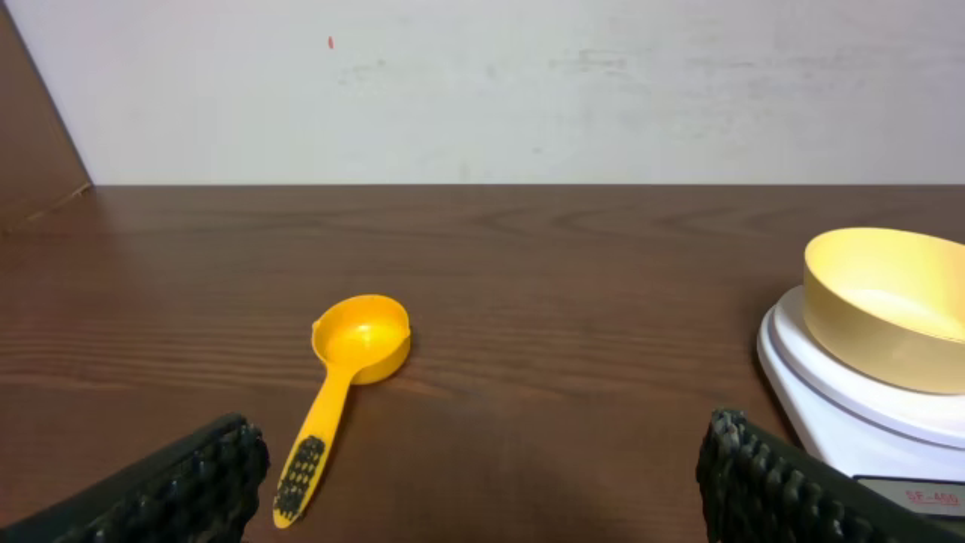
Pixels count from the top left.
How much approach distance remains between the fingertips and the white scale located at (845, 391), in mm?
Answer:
About 141 millimeters.
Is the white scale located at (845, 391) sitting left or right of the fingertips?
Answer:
Right.
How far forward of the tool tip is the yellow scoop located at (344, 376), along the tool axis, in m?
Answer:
About 0.174 meters.
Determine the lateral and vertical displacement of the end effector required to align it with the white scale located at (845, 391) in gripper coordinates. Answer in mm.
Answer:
Right by 199 millimeters and down by 105 millimeters.
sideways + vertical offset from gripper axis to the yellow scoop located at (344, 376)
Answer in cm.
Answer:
Left by 8.8 centimeters and down by 12.1 centimeters.
